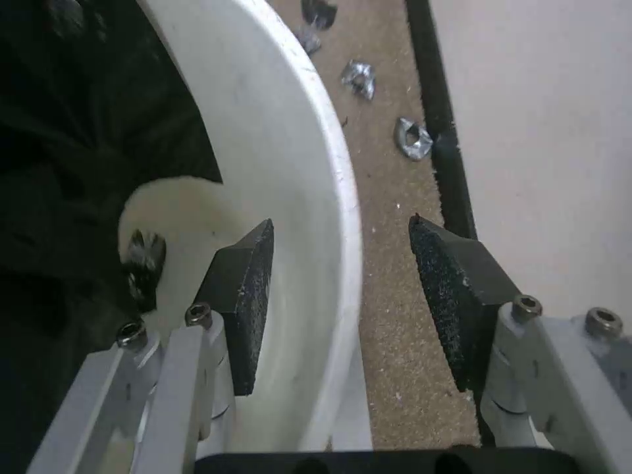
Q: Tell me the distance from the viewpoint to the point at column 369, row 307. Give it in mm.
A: It's 449 millimeters away.
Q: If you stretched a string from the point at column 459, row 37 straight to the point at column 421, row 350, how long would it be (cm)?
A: Somewhere around 34.5 centimeters.
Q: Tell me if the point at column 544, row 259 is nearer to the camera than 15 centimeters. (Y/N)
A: N
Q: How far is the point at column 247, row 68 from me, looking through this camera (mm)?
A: 200 millimeters or so.
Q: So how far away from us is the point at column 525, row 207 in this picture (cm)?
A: About 36.9 centimeters from the camera.
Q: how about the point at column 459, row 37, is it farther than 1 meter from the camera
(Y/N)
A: N
